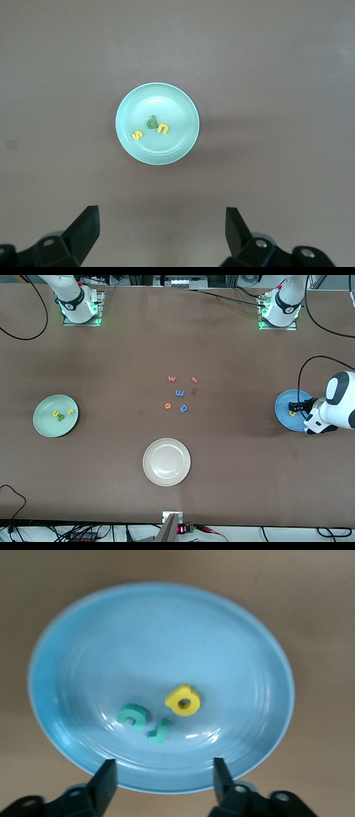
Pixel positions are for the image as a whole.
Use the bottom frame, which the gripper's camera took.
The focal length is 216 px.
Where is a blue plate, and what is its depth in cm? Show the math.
Location: (100, 639)
Endpoints: (28, 688), (294, 688)
Apparent size = 294 - 28 = 266 px
Actual size: about 18.9 cm
Distance from the camera = focal length * actual size / apparent size = 216 * 18.9 / 266 = 15.3 cm
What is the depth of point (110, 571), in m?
0.137
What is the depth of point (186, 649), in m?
0.161
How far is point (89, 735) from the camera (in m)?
0.201
